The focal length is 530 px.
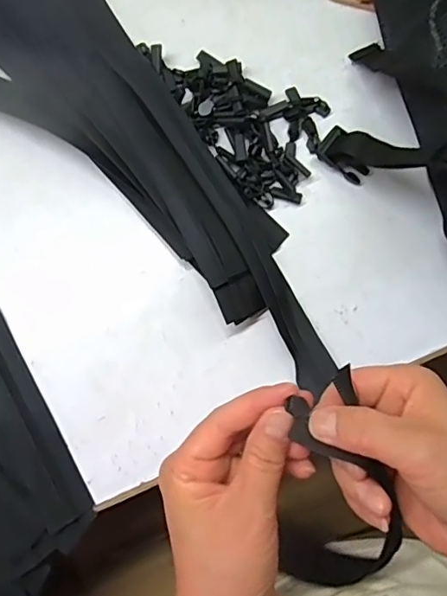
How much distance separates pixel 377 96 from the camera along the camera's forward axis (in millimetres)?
410

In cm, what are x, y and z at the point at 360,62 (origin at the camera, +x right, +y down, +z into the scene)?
(11.1, -19.3, 41.2)

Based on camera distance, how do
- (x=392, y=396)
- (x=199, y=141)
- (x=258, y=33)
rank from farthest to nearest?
(x=258, y=33)
(x=199, y=141)
(x=392, y=396)

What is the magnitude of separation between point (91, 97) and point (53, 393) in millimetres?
213

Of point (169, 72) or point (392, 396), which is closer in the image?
point (392, 396)

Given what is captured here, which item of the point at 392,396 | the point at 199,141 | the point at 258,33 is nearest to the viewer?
the point at 392,396

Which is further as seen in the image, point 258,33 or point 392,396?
point 258,33

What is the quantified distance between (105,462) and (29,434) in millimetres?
52

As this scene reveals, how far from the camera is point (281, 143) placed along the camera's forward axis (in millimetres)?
401

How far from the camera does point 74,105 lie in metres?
0.374

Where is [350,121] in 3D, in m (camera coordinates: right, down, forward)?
(0.101, -0.142, 0.407)

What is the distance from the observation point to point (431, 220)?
398mm

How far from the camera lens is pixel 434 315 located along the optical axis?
39.3cm

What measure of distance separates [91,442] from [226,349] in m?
0.109

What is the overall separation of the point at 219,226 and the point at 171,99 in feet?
0.361

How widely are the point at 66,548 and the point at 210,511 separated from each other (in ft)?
0.415

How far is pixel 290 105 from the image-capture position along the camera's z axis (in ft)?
1.316

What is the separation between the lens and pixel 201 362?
376 mm

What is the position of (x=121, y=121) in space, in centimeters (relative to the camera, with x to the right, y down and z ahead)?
(-7.4, -12.9, 36.7)

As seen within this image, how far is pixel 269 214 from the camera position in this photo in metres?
0.392

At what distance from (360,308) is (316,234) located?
0.062 m

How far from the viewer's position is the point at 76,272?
0.385m

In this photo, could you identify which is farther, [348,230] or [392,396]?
[348,230]
